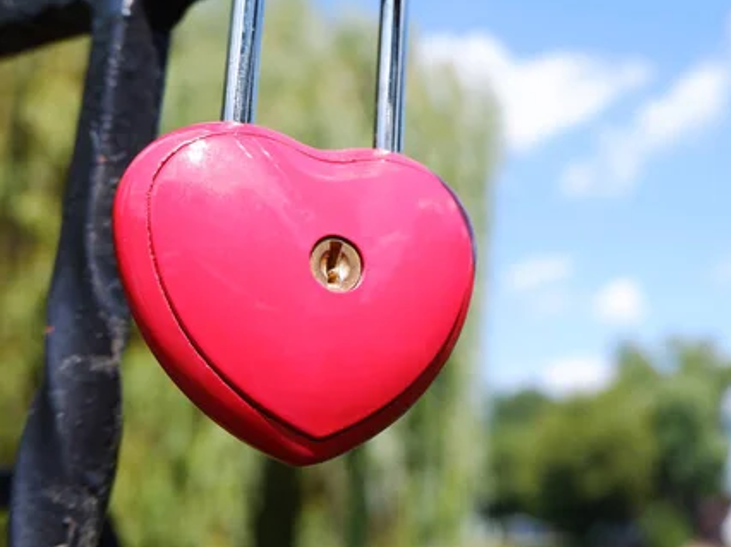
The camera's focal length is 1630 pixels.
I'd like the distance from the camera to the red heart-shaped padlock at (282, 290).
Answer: 0.259 metres
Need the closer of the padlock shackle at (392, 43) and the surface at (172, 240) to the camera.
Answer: the surface at (172, 240)
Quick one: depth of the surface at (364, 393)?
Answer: 0.265 metres
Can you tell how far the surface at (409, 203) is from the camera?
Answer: 0.272 metres
